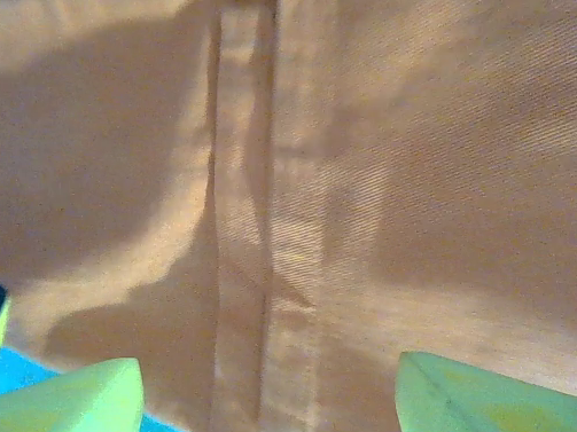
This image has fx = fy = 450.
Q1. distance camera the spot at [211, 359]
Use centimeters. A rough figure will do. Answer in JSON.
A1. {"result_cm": 25}

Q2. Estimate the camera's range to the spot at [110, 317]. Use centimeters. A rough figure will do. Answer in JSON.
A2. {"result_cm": 28}

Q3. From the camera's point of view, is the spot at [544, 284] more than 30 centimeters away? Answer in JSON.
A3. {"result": false}

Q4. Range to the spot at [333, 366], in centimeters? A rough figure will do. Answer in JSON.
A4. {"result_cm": 22}

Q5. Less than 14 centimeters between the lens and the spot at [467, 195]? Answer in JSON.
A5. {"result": false}

